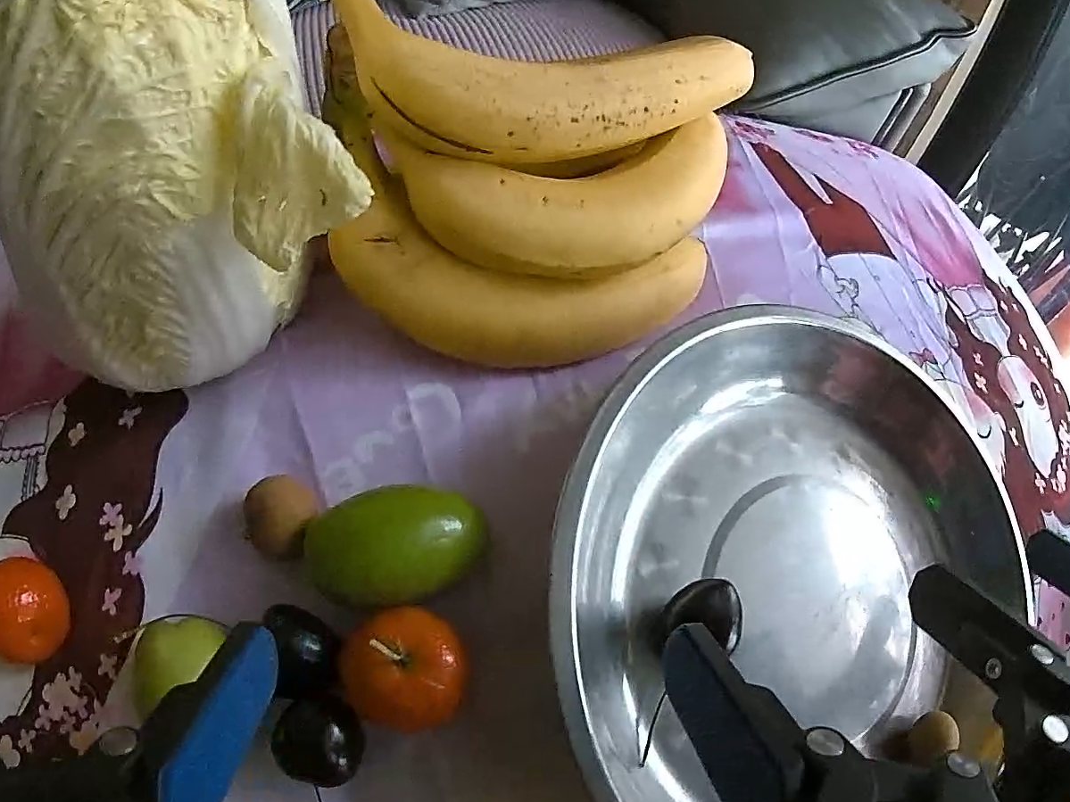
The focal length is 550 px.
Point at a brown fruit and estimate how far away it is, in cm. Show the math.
Location: (278, 508)
Edges: (260, 552), (294, 478)
Size in the image = √((294 - 260)² + (552 - 478)²) = 81 px
Real size ≈ 2.6 cm
Depth = focal length · real size / size in the image = 550 · 2.6 / 81 = 17.7 cm
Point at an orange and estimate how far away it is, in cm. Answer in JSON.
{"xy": [20, 600], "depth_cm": 14.2}
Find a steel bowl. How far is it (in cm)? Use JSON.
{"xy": [774, 451], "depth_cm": 20.1}
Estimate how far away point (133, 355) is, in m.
0.157
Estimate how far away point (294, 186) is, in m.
0.116
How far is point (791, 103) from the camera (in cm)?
31.4
